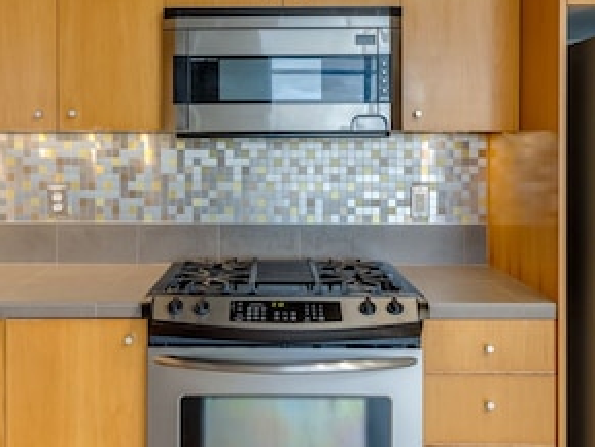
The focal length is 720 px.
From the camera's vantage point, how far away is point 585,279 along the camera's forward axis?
7.18 feet

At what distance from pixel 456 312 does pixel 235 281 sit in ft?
2.25

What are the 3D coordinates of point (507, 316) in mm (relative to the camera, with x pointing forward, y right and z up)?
(2190, 618, -266)

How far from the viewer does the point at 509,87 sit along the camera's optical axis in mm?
2457

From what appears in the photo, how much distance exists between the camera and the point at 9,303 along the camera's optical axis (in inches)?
83.3

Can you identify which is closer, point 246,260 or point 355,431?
point 355,431

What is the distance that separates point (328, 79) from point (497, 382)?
108 cm

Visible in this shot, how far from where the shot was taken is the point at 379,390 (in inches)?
83.9

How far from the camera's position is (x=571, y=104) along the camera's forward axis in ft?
7.36

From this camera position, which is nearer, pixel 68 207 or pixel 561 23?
pixel 561 23

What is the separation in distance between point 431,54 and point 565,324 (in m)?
0.96

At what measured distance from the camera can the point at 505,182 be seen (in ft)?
8.63

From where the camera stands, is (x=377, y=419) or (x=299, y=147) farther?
(x=299, y=147)

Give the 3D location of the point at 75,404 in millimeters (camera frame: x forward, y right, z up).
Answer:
(2162, -665, -533)

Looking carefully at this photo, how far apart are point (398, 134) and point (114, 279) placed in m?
1.20

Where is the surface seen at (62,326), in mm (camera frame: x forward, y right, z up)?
(2138, -701, -302)

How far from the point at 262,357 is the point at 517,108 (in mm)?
1215

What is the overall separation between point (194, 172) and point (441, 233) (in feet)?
3.25

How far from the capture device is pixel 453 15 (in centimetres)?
242

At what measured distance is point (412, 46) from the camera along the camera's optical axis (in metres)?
2.43

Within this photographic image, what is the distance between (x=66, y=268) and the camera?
8.83ft
